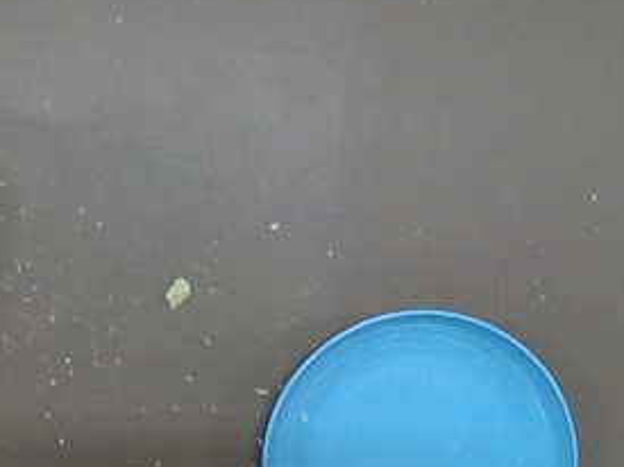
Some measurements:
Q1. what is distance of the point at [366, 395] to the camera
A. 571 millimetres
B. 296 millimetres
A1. A. 571 millimetres

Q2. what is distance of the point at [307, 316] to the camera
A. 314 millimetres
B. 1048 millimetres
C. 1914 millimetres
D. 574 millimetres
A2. D. 574 millimetres

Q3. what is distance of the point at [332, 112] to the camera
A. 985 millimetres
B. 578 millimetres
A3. B. 578 millimetres

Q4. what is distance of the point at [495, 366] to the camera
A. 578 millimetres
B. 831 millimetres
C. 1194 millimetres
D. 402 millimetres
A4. A. 578 millimetres

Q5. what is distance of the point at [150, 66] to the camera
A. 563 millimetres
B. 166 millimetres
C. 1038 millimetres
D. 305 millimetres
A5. A. 563 millimetres

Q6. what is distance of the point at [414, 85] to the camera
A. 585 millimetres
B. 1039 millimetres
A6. A. 585 millimetres

